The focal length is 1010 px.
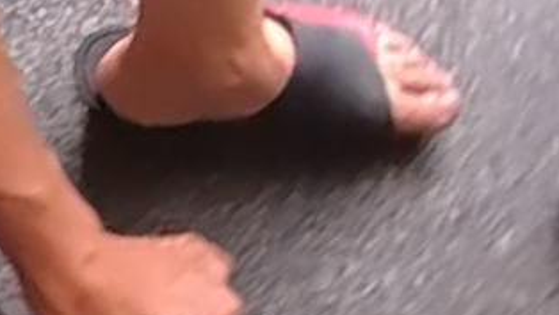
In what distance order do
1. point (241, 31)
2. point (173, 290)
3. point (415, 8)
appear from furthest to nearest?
point (415, 8)
point (241, 31)
point (173, 290)

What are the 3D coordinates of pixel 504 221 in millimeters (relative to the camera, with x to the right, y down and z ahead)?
(149, 43, 670)

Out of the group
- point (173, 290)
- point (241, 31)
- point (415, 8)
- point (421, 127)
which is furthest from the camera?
point (415, 8)

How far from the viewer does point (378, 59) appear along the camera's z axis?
66.2 centimetres

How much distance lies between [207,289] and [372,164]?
225 mm

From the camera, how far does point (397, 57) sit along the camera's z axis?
66.4 centimetres

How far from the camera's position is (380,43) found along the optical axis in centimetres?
66.8

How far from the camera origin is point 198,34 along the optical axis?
54.0 cm

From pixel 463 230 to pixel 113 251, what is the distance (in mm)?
287

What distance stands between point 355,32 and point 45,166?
30.2 cm

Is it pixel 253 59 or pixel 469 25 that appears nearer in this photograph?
pixel 253 59

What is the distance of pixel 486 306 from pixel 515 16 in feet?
0.673

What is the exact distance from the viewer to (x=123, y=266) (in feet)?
1.495

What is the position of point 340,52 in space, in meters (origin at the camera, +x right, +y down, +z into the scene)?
(0.040, -0.067, 0.657)

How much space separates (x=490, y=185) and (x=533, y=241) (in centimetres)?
4.7

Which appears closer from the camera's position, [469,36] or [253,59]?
[253,59]

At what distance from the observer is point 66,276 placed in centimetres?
42.3

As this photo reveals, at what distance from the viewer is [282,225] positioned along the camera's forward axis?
2.194 ft

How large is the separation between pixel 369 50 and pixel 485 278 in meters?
0.166

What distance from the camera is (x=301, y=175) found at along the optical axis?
0.682 metres

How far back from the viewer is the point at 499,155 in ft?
2.254

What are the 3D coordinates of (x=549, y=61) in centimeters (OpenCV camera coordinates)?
(18.7, -6.7, 70.7)

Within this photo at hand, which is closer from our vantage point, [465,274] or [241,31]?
[241,31]
